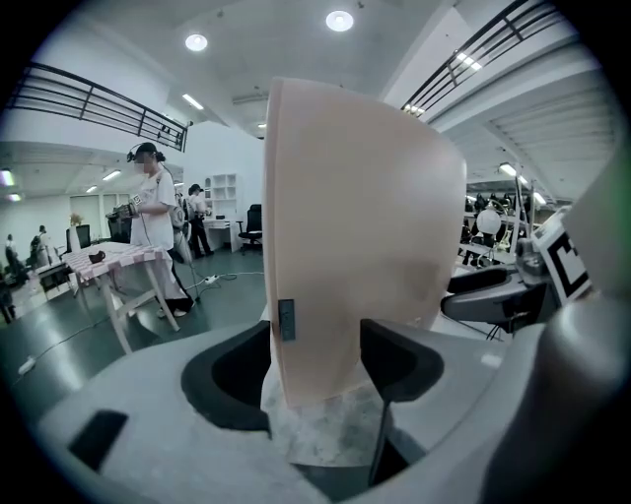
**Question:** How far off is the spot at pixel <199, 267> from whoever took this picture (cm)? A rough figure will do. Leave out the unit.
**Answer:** 223

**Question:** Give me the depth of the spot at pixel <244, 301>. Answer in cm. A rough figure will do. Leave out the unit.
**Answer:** 152

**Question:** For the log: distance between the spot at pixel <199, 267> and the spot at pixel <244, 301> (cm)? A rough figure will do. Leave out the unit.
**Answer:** 146

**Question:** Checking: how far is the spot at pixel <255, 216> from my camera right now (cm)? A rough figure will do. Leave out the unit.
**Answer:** 342

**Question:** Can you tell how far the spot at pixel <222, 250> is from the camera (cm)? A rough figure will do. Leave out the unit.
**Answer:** 328

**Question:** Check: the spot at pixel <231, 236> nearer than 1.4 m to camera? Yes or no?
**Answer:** No

